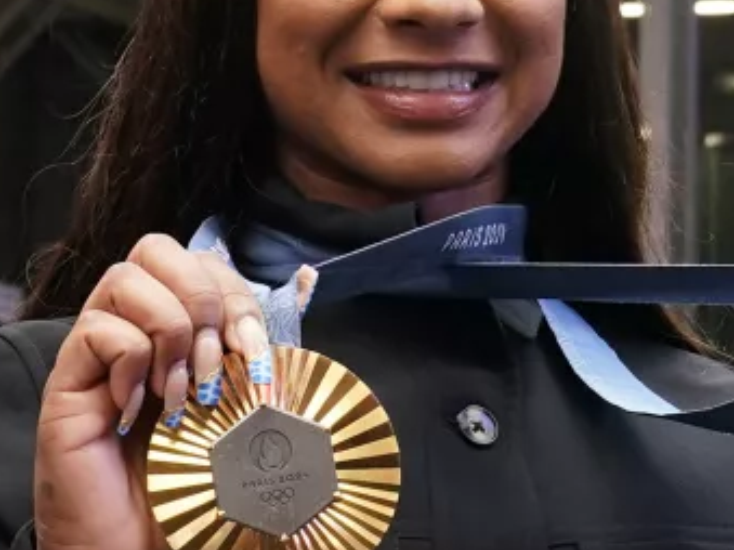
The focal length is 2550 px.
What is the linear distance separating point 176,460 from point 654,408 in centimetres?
33

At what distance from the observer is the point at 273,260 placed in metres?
1.34

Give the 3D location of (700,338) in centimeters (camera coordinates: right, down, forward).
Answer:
(20, 4, 150)

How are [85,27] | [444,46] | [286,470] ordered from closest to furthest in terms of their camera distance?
[286,470], [444,46], [85,27]

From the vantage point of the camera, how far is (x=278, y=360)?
1001 millimetres

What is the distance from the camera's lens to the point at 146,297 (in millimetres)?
999

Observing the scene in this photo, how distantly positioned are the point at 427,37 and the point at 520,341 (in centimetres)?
19

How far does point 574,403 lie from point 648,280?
0.13 m

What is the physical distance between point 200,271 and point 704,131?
452 inches

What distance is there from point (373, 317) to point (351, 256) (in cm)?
16

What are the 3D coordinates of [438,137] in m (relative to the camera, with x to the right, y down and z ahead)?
(0.04, -0.07, 1.30)

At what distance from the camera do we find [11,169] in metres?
18.2

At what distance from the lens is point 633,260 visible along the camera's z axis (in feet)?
4.82

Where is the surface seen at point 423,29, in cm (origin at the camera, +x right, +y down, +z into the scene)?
(3, -12, 126)

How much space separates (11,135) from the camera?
18281mm

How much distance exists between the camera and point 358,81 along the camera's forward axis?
1289 millimetres

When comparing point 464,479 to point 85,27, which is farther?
point 85,27

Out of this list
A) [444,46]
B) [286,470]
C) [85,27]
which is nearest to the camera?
[286,470]

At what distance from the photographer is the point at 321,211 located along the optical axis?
134 cm

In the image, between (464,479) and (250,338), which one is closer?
(250,338)

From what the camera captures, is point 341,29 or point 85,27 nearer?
point 341,29

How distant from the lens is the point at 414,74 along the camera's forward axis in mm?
1279

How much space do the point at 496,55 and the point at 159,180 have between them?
0.20 m
